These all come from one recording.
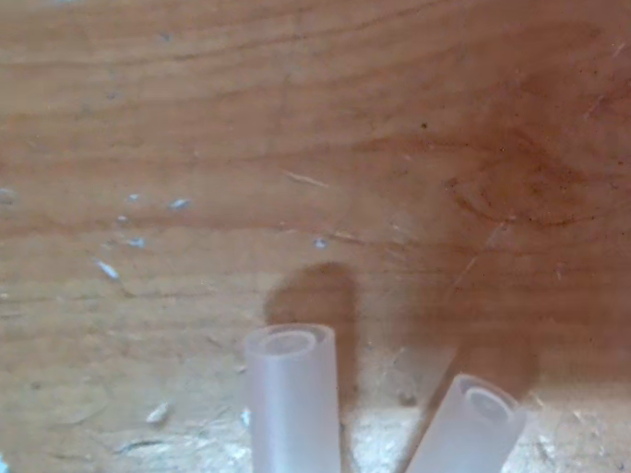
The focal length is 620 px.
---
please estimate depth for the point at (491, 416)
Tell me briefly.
It's about 4.5 in away.
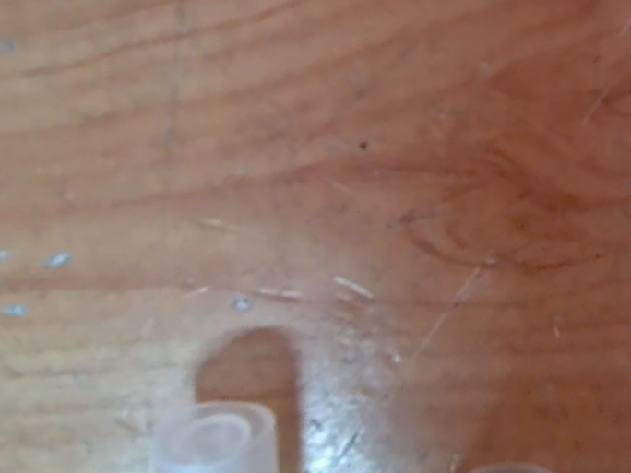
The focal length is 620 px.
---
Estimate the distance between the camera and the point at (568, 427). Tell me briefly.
3.4 in, roughly.
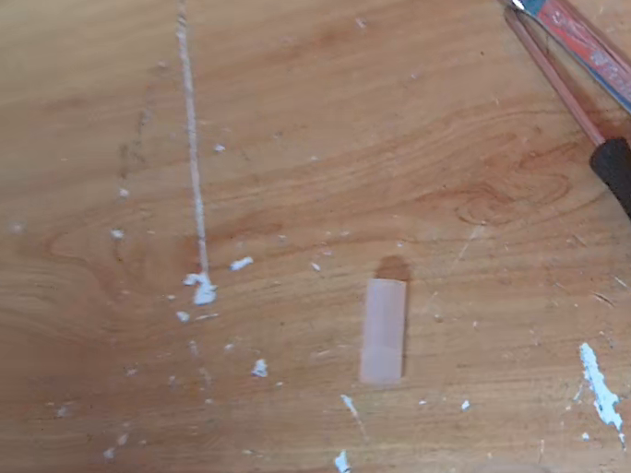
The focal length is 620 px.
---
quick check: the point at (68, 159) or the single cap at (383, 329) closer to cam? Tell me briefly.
The single cap at (383, 329) is nearer.
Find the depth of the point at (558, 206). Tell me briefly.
8.5 in or so.
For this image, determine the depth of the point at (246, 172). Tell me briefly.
Roughly 11.7 in from the viewpoint.
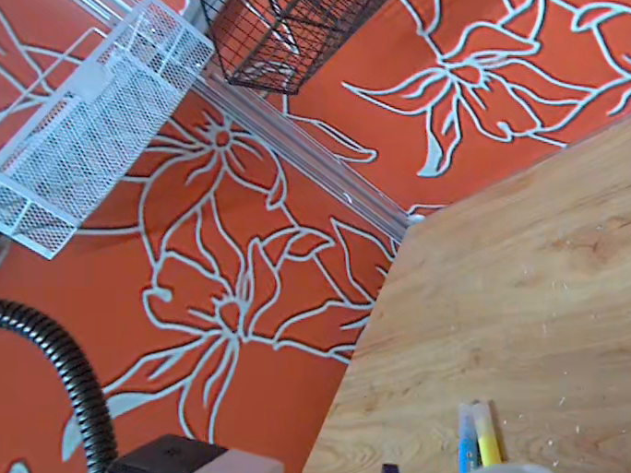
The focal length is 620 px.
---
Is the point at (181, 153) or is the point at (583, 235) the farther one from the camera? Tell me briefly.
I'd go with the point at (181, 153).
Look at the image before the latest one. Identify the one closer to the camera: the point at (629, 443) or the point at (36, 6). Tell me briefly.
Should be the point at (629, 443).
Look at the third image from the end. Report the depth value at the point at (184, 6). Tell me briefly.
3.3 in from the camera.
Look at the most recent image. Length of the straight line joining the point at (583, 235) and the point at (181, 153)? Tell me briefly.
Roughly 21.8 in in a straight line.
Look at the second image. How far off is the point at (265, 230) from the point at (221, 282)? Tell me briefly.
Just about 0.4 in.
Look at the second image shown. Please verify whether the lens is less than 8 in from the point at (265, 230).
yes
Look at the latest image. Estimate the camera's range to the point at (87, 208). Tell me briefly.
The point at (87, 208) sits about 27.1 in away.
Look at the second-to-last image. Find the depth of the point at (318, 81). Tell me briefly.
The camera is 11.2 in from the point at (318, 81).
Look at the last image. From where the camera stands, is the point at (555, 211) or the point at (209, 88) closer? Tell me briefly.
The point at (555, 211) is nearer the lens.
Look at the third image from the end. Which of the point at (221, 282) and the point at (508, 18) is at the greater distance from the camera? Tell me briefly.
The point at (221, 282) is deeper.
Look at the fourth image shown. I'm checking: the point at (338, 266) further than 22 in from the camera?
yes
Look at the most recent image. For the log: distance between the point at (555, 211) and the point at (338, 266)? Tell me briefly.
16.0 in
